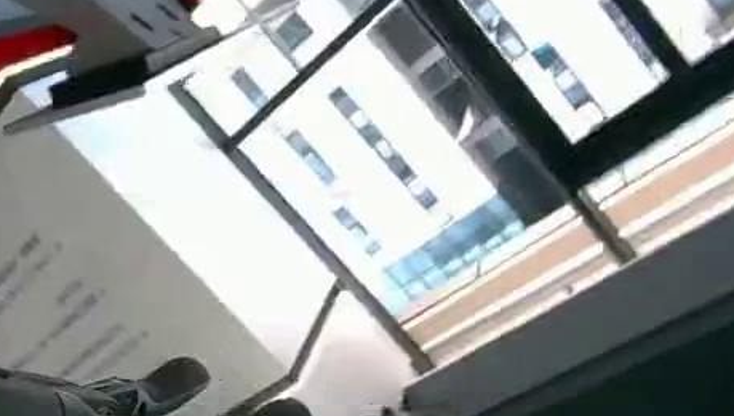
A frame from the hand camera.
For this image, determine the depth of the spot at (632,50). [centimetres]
325cm, roughly.
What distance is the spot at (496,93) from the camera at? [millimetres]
The spot at (496,93) sits about 3372mm away.
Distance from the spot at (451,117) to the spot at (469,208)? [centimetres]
~47cm
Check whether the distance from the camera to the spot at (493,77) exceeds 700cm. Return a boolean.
False
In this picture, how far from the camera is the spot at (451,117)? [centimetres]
Close to 353cm.
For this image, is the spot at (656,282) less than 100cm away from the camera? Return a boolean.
False
